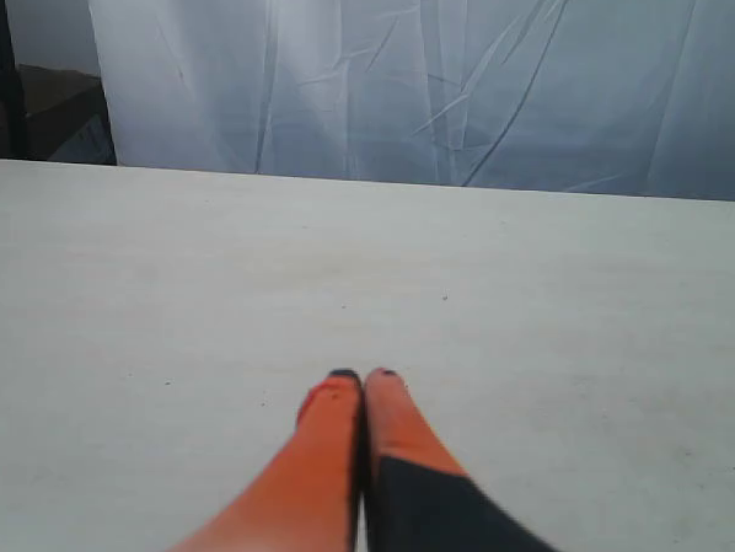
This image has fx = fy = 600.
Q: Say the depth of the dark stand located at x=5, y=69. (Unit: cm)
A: about 73.8cm
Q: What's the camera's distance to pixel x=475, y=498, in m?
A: about 0.077m
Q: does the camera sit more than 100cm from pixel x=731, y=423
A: no
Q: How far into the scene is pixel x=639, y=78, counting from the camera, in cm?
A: about 74.6cm
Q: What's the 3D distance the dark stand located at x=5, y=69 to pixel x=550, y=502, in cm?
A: about 77.5cm
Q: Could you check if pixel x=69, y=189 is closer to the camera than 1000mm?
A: yes
